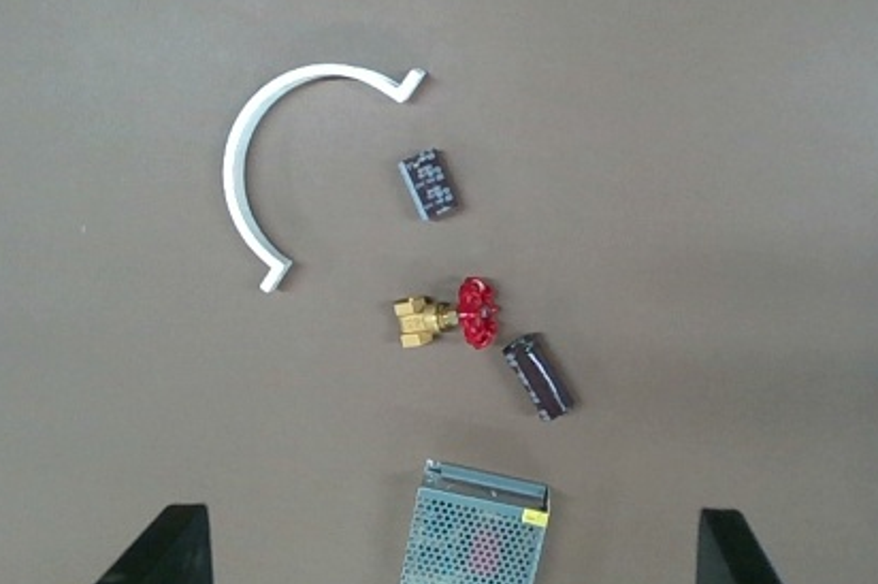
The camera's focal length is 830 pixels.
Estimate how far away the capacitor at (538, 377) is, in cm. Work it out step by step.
Physical span ≈ 6.7 cm
Edges: (517, 337), (559, 416)
Apparent span = √((559 − 517)² + (416 − 337)²) = 89 px
Distance from the camera = focal length × physical span / apparent span = 830 × 6.7 / 89 = 62.5 cm
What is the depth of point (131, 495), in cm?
65.8
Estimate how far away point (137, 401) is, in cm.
64.9
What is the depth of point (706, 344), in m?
0.631
